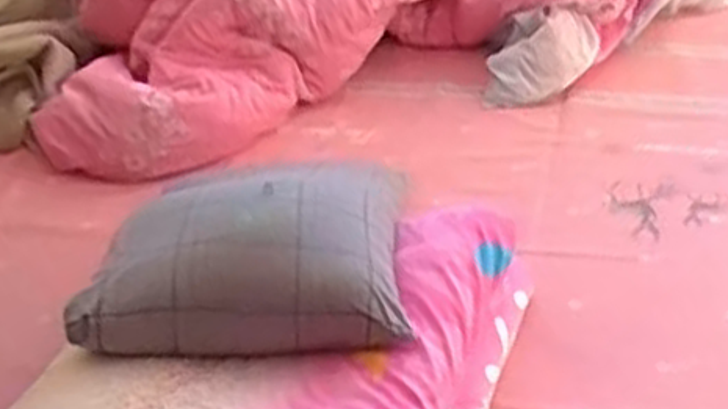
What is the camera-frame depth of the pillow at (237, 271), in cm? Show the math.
Edges: (63, 312), (401, 300)
True size across the line of sight ≈ 39.0 cm
Size in the image = √((401 - 63)² + (312 - 300)²) = 338 px
Focal length ≈ 1110 px
Depth = focal length · true size / size in the image = 1110 · 39.0 / 338 = 128.1 cm
